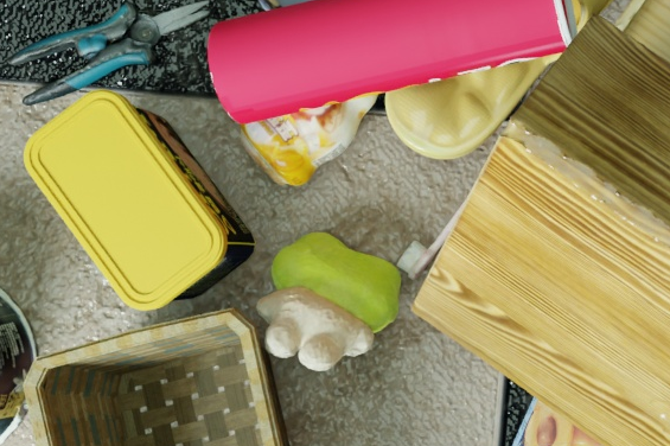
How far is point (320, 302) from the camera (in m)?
0.70
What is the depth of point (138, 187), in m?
0.69
